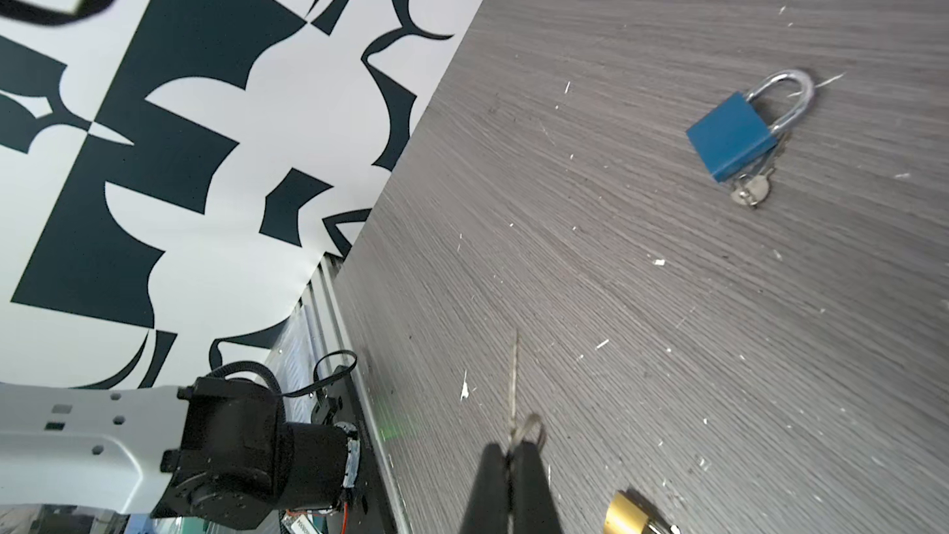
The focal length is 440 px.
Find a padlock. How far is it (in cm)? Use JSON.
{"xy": [731, 138], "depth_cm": 23.7}
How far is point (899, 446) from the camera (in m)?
0.162
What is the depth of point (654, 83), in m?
0.308
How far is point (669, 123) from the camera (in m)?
0.287
